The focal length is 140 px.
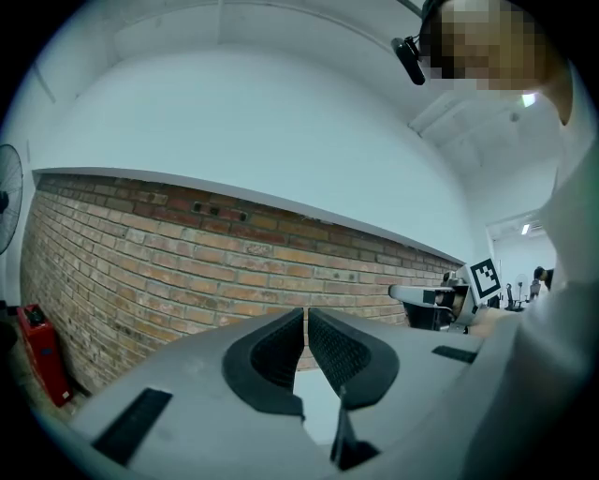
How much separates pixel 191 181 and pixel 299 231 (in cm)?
45.4

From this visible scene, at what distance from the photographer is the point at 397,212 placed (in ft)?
2.110

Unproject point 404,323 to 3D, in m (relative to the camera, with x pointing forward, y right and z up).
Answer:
(0.714, 0.667, -0.543)

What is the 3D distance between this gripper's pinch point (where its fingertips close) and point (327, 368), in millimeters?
50

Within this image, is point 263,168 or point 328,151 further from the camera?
point 328,151

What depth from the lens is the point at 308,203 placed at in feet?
1.573

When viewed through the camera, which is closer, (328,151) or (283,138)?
(283,138)

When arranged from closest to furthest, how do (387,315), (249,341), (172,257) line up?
(249,341) < (172,257) < (387,315)

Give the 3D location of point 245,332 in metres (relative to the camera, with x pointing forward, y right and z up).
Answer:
(0.069, -0.031, -0.052)

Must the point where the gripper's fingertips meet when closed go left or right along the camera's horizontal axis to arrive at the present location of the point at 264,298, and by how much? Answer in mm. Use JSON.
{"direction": "left", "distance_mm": 149}

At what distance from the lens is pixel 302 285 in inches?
22.22

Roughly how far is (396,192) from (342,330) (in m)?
0.844

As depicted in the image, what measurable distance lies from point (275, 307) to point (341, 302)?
0.971ft

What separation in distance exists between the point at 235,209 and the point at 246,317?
1.380 ft

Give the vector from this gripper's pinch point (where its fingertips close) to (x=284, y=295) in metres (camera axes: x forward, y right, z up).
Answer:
(0.423, -0.077, -0.166)

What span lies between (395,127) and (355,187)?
3.213ft

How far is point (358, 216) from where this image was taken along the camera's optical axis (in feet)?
1.791

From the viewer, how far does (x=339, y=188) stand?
0.537 meters

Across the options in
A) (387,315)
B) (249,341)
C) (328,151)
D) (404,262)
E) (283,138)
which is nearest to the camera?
(249,341)

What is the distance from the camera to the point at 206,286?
44.8 cm

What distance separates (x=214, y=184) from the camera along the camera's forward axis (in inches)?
15.93

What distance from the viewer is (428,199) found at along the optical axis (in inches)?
32.40

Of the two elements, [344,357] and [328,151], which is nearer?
[344,357]

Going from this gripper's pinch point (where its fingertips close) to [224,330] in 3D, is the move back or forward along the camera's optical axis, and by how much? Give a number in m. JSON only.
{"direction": "back", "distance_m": 0.041}

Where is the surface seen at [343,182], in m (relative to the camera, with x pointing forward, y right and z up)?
(0.551, 0.172, 0.240)

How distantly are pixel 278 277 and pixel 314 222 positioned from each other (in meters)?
0.288

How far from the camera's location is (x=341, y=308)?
0.596 metres
